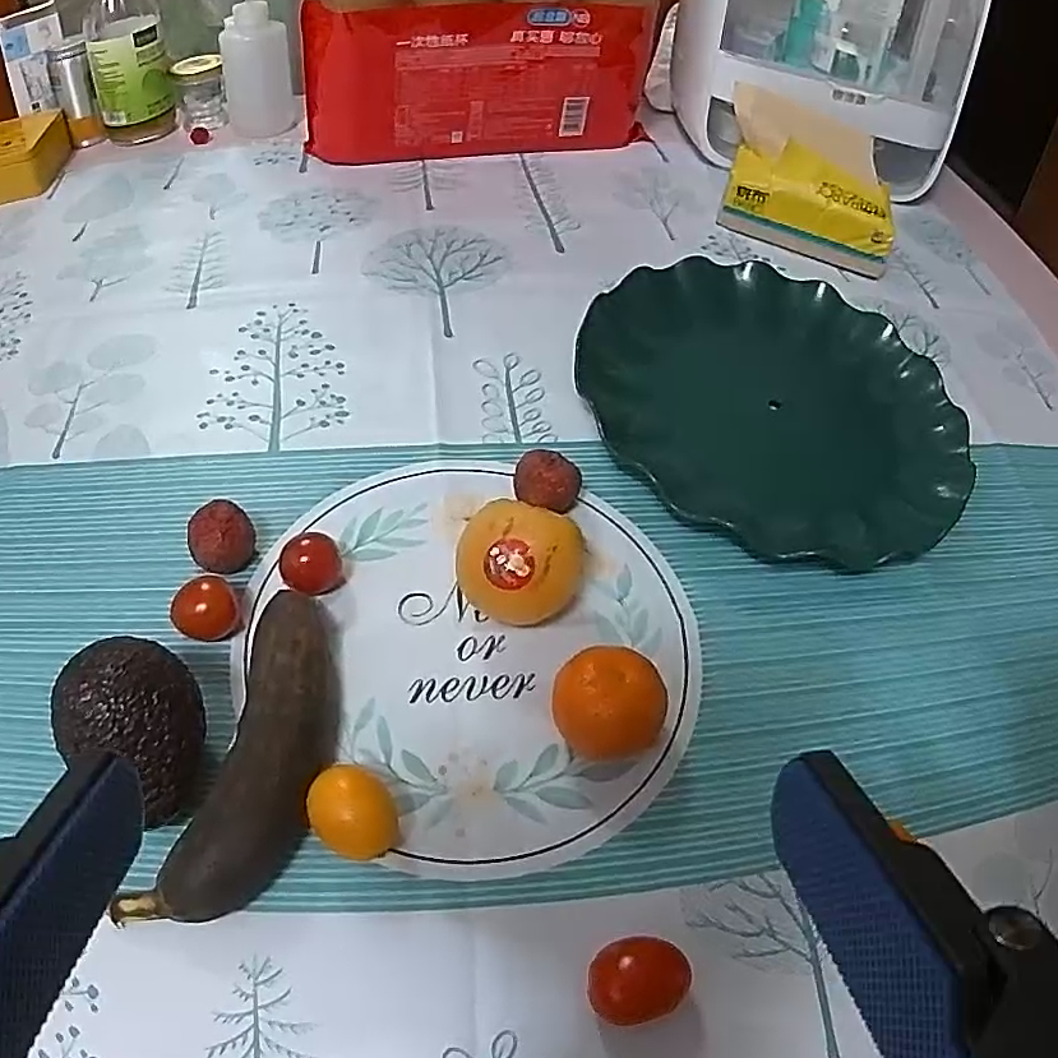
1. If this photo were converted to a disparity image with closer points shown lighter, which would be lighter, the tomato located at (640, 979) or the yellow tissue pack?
the tomato
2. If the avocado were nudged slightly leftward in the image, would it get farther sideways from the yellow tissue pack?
yes
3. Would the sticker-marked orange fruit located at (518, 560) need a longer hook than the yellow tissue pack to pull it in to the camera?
no
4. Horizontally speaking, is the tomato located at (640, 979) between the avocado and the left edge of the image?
no
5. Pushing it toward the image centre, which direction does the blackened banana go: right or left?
right
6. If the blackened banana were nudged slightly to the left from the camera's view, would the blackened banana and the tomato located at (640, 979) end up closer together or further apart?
further apart
